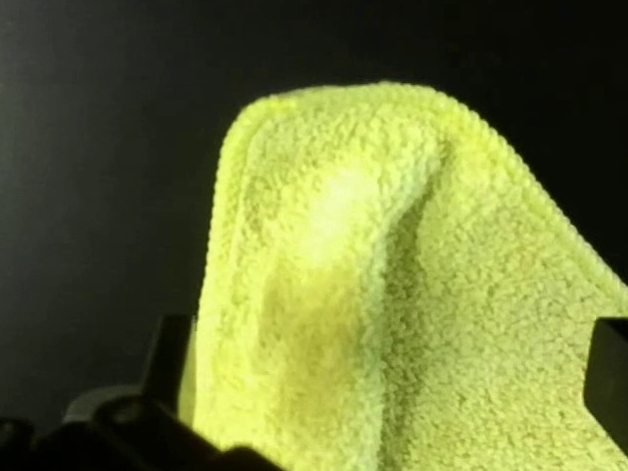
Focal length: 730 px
As the crow flies, the surface at x=562, y=298 to the cloth at x=482, y=355 is 2.4cm.
In the real scene, the surface at x=299, y=398 and the surface at x=192, y=224 are separated by 5.2cm, point to point.
distance from the surface at x=602, y=250 to the surface at x=273, y=395 is roughly 9.1cm
